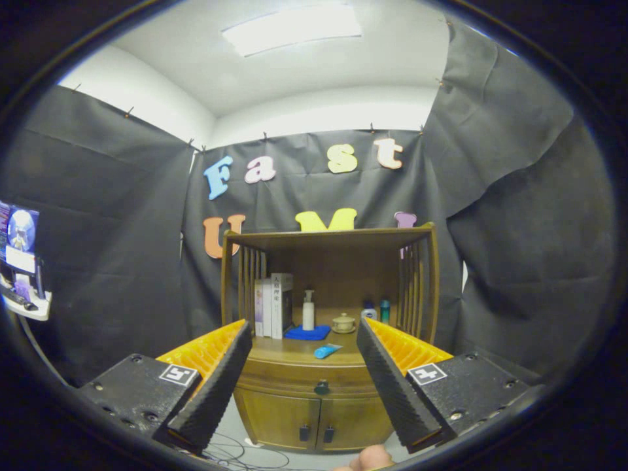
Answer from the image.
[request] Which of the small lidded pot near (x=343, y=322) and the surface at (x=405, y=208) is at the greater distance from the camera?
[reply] the surface at (x=405, y=208)
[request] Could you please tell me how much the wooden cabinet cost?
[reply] Can't tell from the photo
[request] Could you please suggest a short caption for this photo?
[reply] Open gripper facing a wooden cabinet
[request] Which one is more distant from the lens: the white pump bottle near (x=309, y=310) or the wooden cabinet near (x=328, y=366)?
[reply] the white pump bottle
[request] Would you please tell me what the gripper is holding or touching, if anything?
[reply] The gripper's jaws are open and it isn't holding anything.
